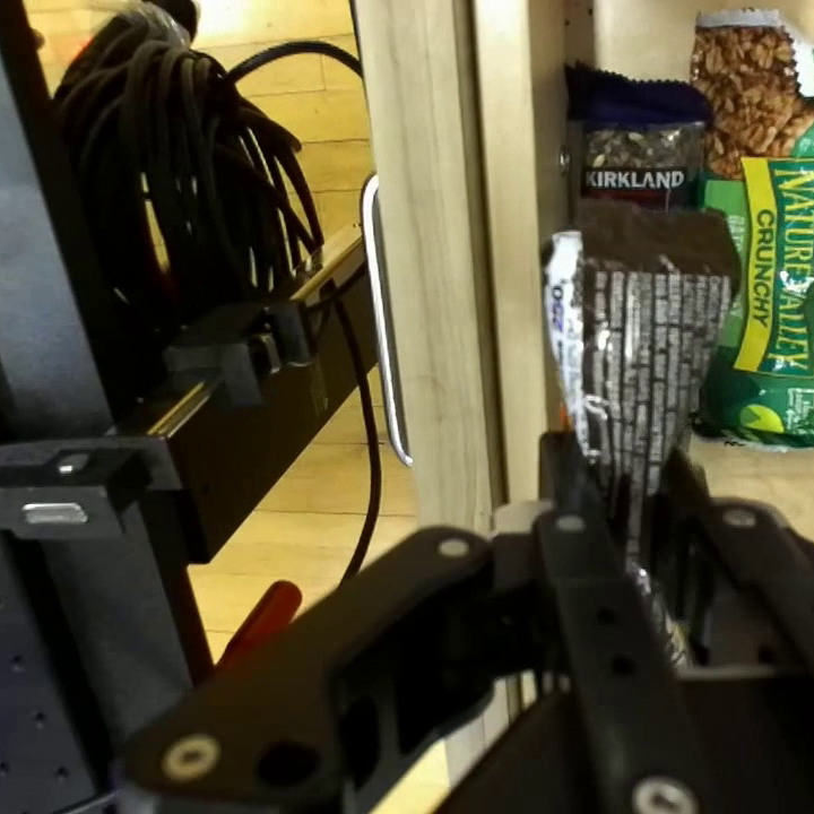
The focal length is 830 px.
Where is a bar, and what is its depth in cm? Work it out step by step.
Position in the image: (644, 351)
Edge pixels: (551, 344), (699, 392)
Apparent size = √((699 - 551)² + (392 - 344)²) = 156 px
Real size ≈ 2.7 cm
Depth = focal length · real size / apparent size = 830 · 2.7 / 156 = 14.4 cm
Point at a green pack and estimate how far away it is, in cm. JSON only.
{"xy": [784, 293], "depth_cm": 24.4}
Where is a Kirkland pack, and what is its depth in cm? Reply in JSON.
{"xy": [637, 140], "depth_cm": 24.7}
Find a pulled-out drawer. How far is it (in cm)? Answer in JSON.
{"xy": [517, 171], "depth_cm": 19.0}
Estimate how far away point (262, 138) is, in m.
0.402
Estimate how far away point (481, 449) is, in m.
0.202
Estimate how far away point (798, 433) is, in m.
0.258
